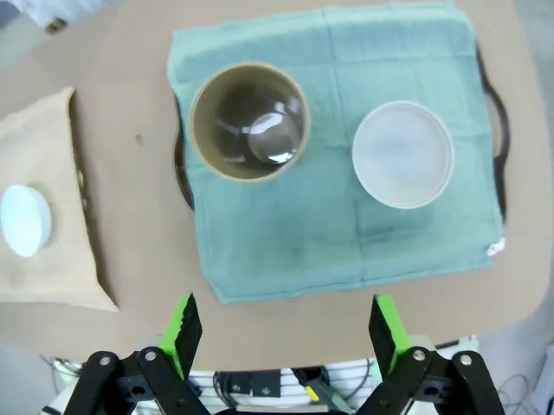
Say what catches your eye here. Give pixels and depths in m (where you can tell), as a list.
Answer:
- brown cup [248,121]
- white bowl [403,154]: 0.332 m

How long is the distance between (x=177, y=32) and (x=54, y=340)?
2.148 feet

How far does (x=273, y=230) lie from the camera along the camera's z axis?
374mm

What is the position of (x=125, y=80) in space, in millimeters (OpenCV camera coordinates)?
(-215, -204, 408)

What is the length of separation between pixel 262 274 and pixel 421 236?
0.20m

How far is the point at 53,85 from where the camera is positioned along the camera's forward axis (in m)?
0.44

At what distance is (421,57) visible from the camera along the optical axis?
0.31 metres

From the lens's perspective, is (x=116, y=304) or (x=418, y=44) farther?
(x=116, y=304)

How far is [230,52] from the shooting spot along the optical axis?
355mm

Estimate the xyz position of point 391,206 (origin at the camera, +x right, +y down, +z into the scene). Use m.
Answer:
(0.133, -0.012, 0.326)

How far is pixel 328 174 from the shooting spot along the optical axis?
36.1 centimetres

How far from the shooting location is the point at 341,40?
32.0 centimetres

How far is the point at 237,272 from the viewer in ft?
1.26

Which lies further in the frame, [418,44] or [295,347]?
[295,347]

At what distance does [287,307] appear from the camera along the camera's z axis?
0.41 metres

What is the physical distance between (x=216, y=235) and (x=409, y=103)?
274 millimetres

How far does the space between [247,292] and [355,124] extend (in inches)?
9.65
